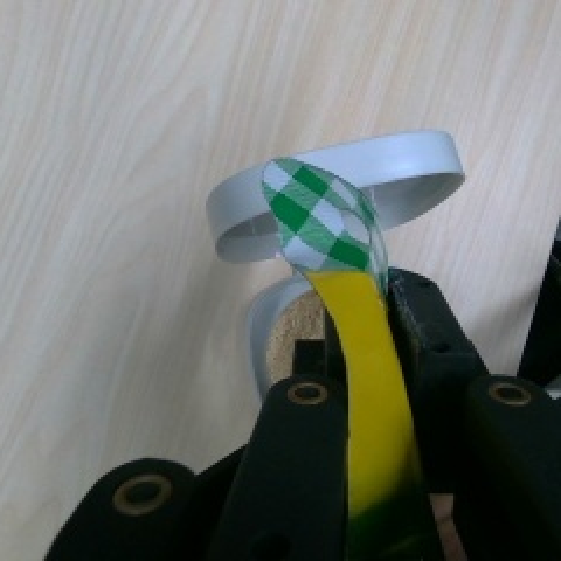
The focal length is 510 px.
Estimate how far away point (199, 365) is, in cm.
28.6
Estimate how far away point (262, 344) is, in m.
0.193
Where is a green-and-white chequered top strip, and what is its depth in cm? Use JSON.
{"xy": [323, 209], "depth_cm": 9.1}
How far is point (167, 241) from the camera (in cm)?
28.7
